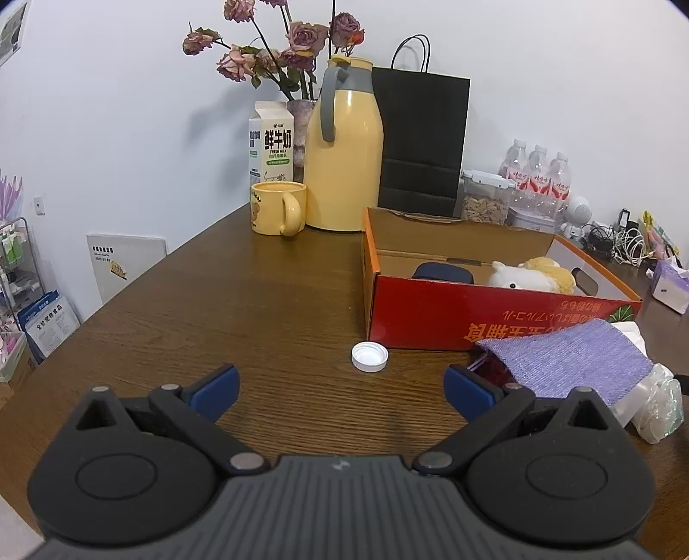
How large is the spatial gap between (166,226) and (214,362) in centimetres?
81.5

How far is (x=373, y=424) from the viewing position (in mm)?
208

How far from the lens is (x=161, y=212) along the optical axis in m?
0.866

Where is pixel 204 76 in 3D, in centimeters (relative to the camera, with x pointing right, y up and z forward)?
(-36.7, 56.5, 66.7)

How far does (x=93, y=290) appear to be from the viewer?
1060mm

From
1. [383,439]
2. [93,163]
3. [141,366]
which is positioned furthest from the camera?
[93,163]

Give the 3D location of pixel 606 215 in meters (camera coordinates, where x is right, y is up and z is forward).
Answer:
(0.757, 0.210, 0.673)

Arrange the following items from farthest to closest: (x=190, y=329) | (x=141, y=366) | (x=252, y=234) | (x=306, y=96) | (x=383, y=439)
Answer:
(x=306, y=96) > (x=252, y=234) > (x=190, y=329) > (x=141, y=366) > (x=383, y=439)

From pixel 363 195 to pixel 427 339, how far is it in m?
0.344

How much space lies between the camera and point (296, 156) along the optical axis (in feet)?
2.030

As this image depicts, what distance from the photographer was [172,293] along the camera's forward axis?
33.9 centimetres

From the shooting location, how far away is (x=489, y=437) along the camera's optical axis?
0.067 m

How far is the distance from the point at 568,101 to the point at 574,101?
0.022 metres

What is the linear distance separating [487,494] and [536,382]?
0.175 meters

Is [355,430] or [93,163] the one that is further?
[93,163]

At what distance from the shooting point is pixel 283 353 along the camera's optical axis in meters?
0.269

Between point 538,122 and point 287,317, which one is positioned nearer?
point 287,317

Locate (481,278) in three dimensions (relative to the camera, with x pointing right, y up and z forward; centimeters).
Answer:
(20.0, 1.4, 43.2)

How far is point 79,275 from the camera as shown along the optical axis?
3.403 feet

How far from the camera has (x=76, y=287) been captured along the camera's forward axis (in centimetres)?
107.5

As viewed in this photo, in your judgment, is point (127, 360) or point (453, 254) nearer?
point (127, 360)

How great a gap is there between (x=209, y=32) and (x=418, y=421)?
756 mm

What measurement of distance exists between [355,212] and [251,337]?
335mm
